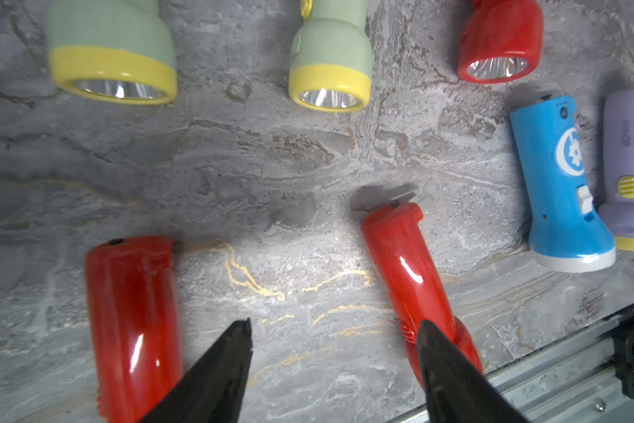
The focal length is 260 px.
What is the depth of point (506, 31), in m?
0.15
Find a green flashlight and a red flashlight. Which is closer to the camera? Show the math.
Green flashlight: at (330, 83), depth ≈ 12.6 cm
Red flashlight: at (500, 48), depth ≈ 15.2 cm
Compare the depths: 12.6 < 15.2
Answer: green flashlight
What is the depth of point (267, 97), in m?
0.16
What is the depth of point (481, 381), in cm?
6.6
